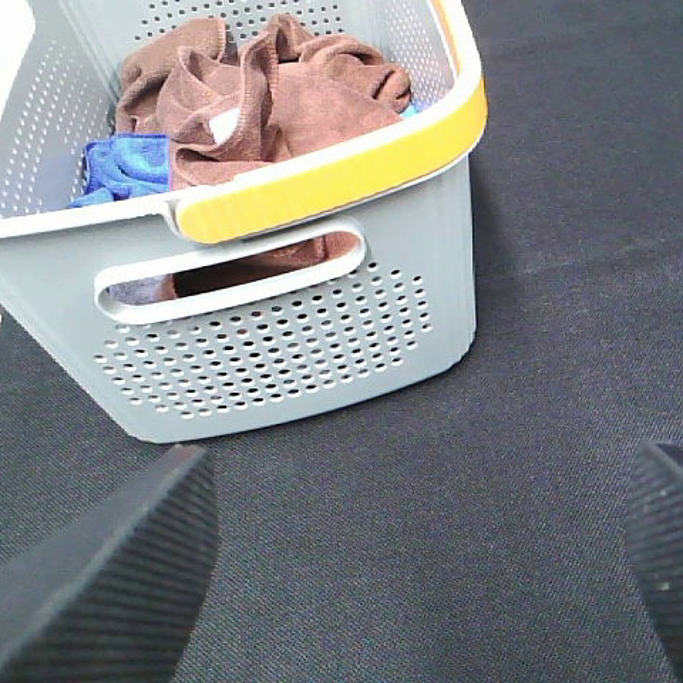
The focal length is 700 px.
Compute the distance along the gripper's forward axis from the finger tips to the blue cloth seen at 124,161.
388 millimeters.
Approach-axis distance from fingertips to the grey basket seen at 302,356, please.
243 millimeters.
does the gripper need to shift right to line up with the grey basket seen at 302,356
No.
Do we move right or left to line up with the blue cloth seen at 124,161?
Left.
